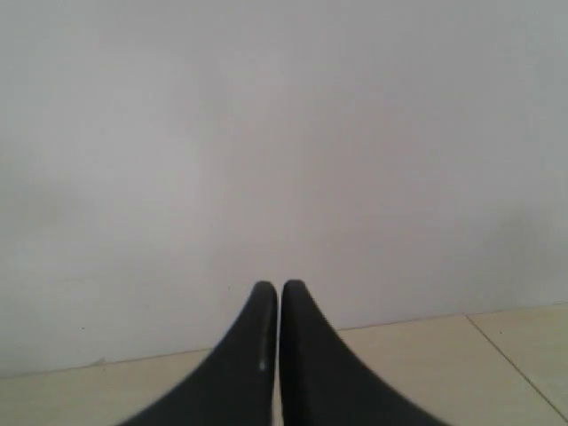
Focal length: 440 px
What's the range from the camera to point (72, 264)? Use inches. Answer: 24.4 in
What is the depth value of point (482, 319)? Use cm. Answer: 70.5 cm
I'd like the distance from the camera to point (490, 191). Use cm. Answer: 64.1 cm
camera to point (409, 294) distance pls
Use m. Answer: 0.693 m
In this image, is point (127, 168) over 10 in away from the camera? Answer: Yes
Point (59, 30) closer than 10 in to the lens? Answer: No
